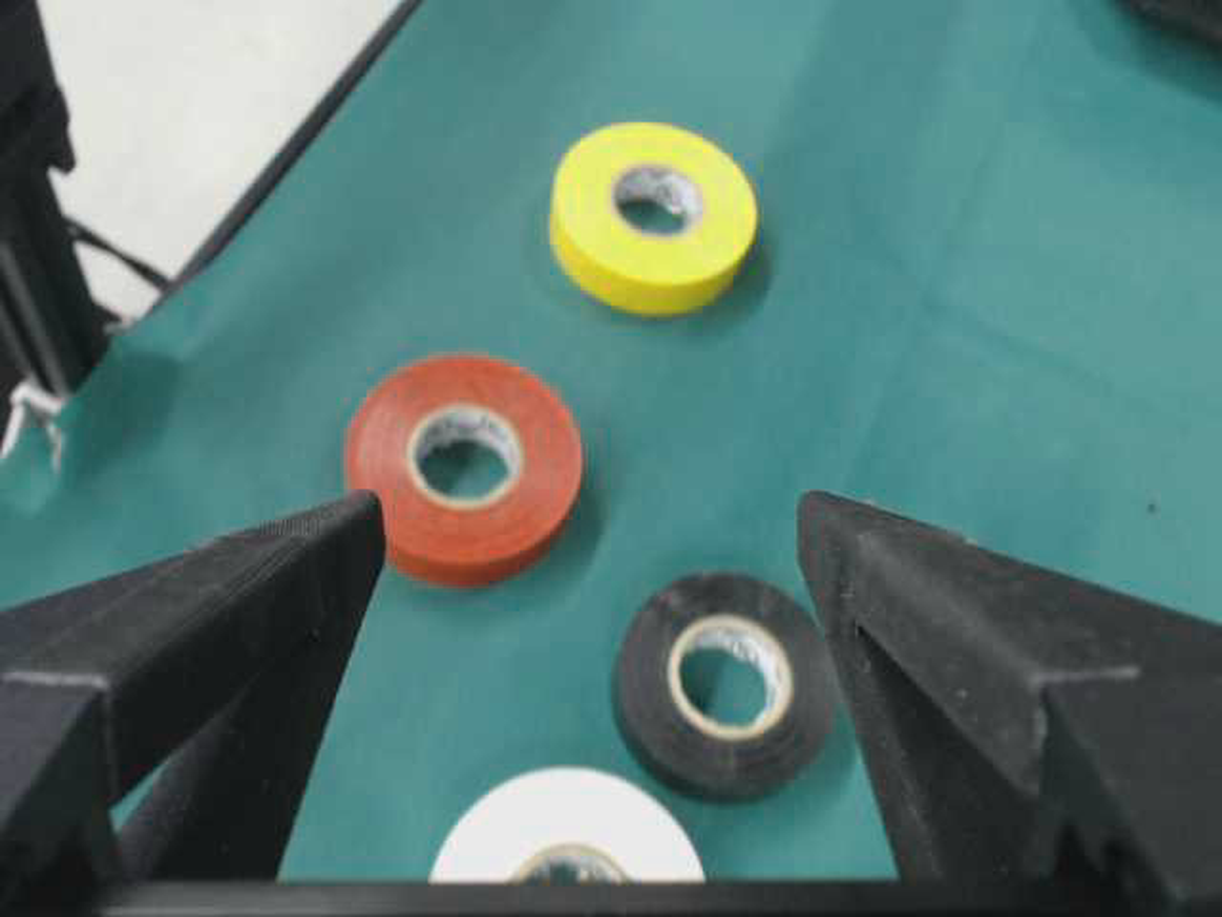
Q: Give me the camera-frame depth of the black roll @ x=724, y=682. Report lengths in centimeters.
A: 37.6 cm
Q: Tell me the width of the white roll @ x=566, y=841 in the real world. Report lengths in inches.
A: 1.0 in
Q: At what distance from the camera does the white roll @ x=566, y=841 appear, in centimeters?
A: 33.1 cm
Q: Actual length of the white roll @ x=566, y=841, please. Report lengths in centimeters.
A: 6.0 cm
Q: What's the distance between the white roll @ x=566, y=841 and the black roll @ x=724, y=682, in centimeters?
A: 7.4 cm
